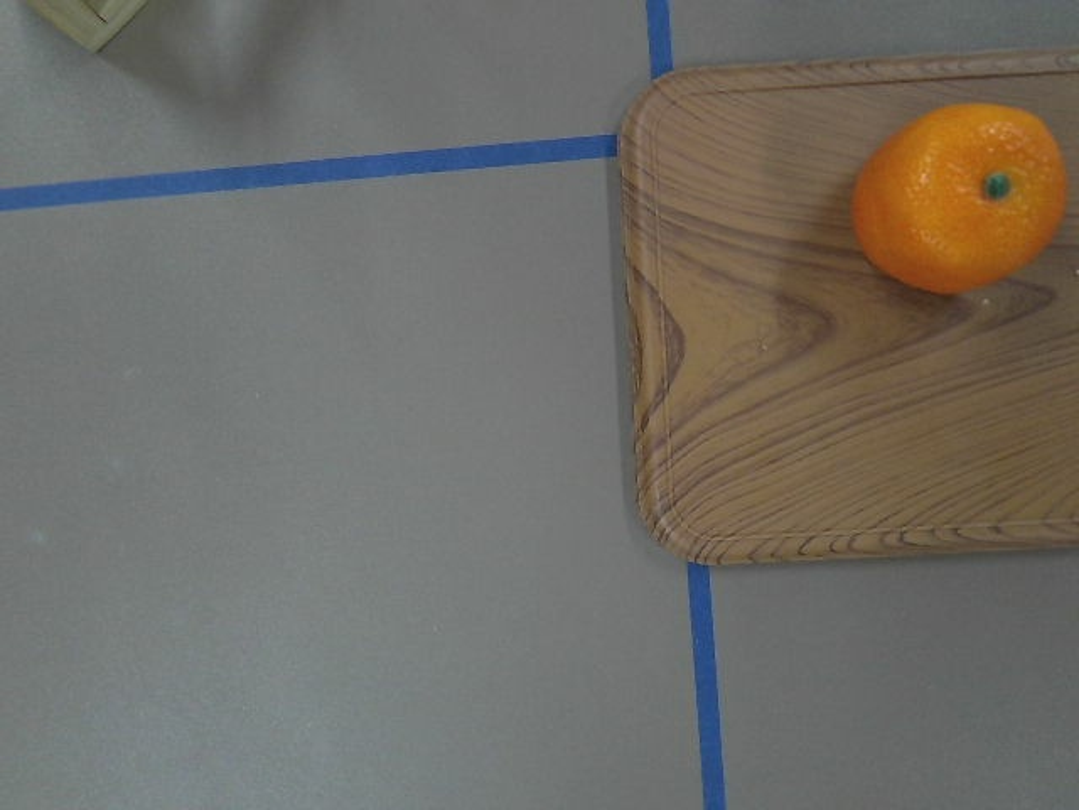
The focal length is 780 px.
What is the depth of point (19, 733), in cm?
36.8
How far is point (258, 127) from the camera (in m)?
0.356
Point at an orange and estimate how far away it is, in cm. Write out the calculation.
Pixel: (961, 198)
Edge pixels: (921, 119), (1000, 277)
Apparent span = sqrt((1000 - 921)**2 + (277 - 119)**2) = 177 px
Physical span ~ 6.7 cm
Depth = focal length * physical span / apparent span = 780 * 6.7 / 177 = 29.5 cm
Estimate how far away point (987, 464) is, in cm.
34.0
